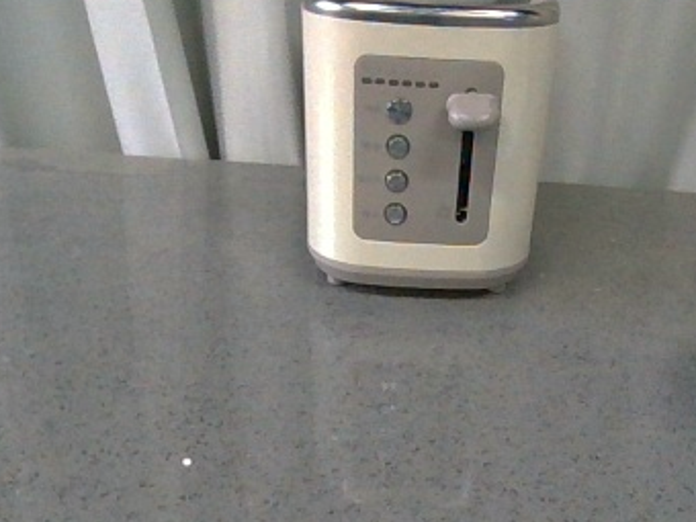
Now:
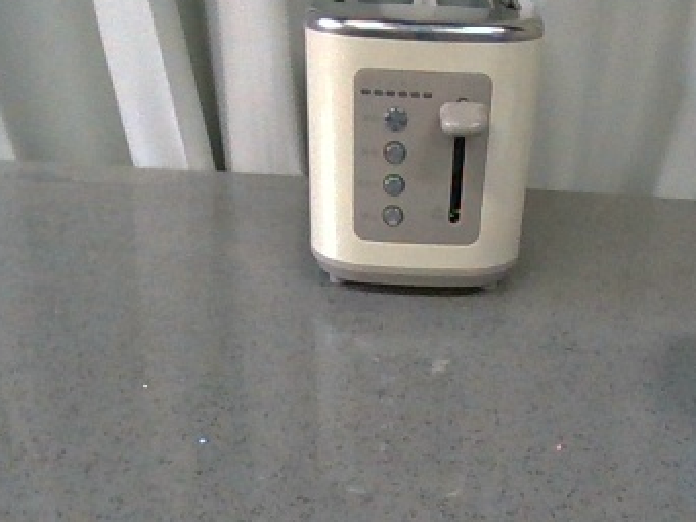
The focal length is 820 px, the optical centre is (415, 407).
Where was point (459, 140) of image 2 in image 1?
[467, 133]
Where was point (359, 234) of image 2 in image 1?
[359, 233]
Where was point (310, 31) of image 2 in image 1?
[307, 14]
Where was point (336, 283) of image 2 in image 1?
[334, 284]
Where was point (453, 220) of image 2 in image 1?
[459, 218]
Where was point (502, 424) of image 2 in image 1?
[512, 444]
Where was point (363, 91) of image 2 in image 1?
[364, 79]
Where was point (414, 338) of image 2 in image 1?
[417, 346]
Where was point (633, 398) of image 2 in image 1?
[652, 414]
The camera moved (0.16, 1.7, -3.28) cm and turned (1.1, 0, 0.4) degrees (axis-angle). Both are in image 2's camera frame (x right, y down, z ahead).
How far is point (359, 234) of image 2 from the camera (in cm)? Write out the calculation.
Match in image 1: (359, 233)
Lens distortion: small
Without the rotation = (359, 233) rotated by (-1.1, 0, -0.4) degrees = (358, 250)
Parallax in y = 250 − 234 = 16 px
Pixels from centre = 250 − 407 = -157 px
Depth = (focal length × move down − pixels from centre × move ahead) / parallax = (820 × 1.7 − (-157) × (-3.28)) / 16 = (1394 − 514.96) / 16 = 879.04 / 16 = 54.9 cm
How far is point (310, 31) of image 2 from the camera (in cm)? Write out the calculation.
Match in image 1: (307, 14)
Lens distortion: small
Without the rotation = (307, 14) rotated by (-1.1, 0, -0.4) degrees = (305, 34)
Parallax in x = 305 − 310 = -5 px, too small to triangulate
Depth by eye ≈ 49.3 cm
